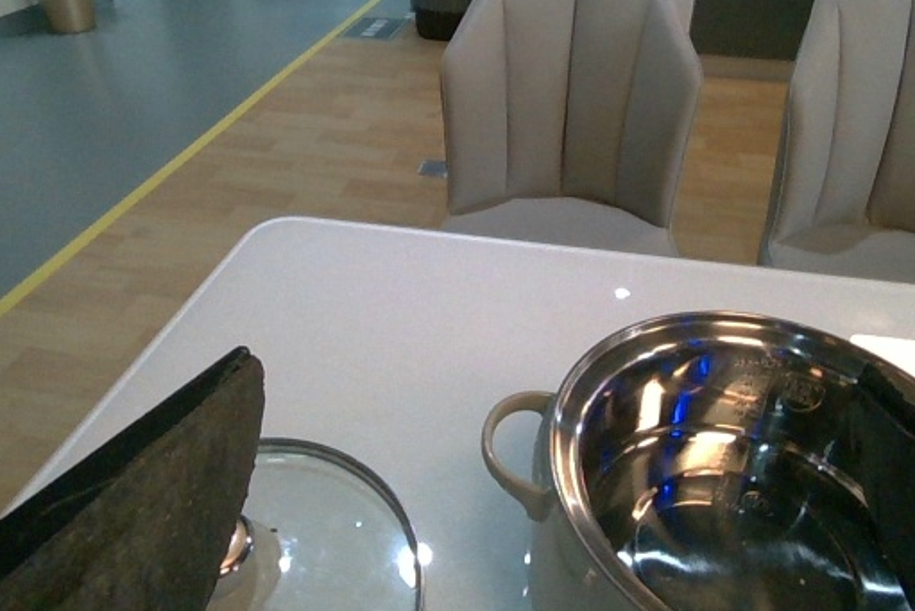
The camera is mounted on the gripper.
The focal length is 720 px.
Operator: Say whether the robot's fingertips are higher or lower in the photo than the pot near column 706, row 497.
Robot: higher
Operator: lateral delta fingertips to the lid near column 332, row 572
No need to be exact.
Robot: left: 11 cm
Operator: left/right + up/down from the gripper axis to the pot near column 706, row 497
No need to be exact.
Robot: right: 13 cm, then down: 31 cm
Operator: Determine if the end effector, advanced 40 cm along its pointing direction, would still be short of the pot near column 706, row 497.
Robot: no
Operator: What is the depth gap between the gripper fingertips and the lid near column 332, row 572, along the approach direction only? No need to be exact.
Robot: about 21 cm
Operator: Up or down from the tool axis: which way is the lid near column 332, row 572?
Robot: down
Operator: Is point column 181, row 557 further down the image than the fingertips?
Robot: yes
